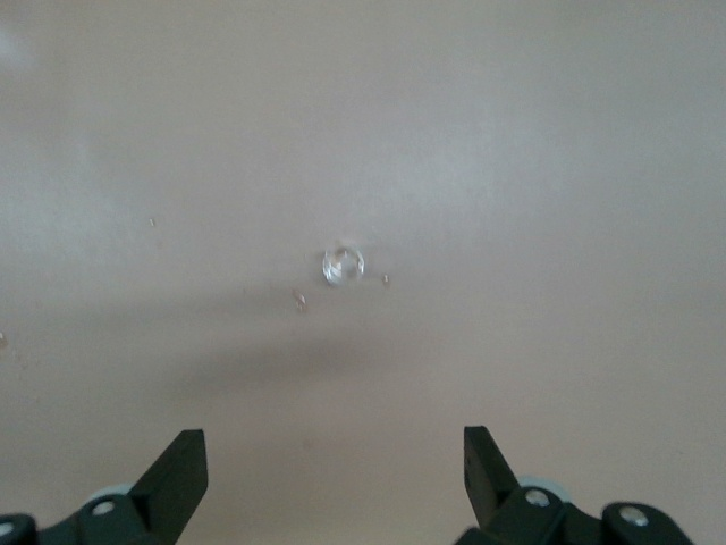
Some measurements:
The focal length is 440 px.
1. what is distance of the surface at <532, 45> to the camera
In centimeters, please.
56.4
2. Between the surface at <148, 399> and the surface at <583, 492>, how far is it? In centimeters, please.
64.9
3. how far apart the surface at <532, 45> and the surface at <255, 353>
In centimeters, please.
55.3
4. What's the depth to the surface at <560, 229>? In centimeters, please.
59.3
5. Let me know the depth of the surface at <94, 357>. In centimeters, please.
62.0
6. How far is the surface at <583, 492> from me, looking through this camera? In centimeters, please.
64.1
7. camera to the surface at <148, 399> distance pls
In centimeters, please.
62.6
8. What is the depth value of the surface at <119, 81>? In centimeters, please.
57.5
